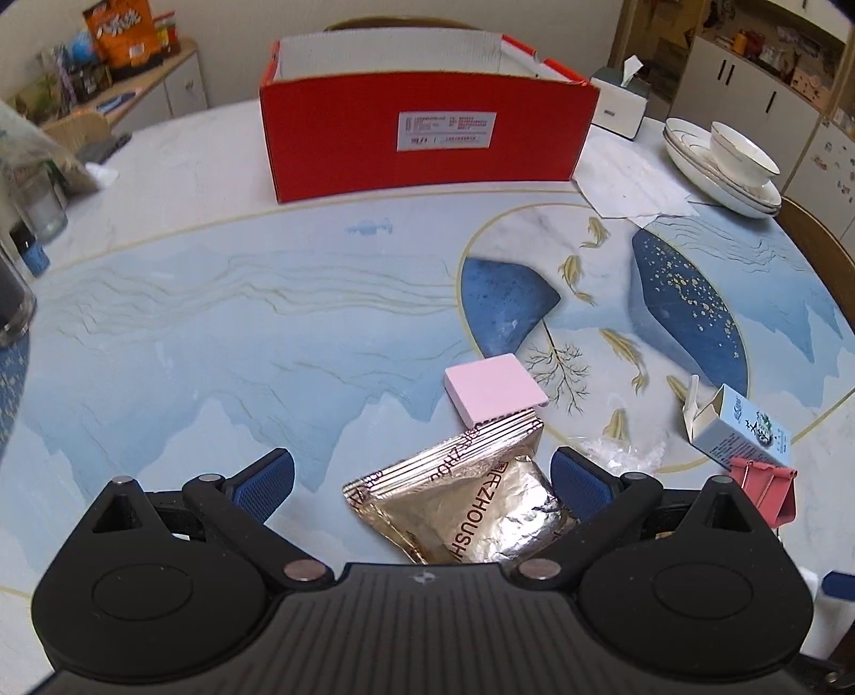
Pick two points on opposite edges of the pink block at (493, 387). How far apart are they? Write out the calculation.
True size ≈ 4.7 cm
Edges: (451, 400), (532, 376)
Apparent size = √((532 - 451)² + (400 - 376)²) = 84 px
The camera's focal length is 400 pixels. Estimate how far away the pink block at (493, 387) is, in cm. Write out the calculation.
Distance = focal length · true size / apparent size = 400 · 4.7 / 84 = 22.4 cm
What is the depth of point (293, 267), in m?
0.266
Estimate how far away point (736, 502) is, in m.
0.069
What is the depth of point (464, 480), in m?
0.160
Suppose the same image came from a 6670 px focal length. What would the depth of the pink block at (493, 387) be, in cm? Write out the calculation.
Distance = focal length · true size / apparent size = 6670 · 4.7 / 84 = 373.2 cm
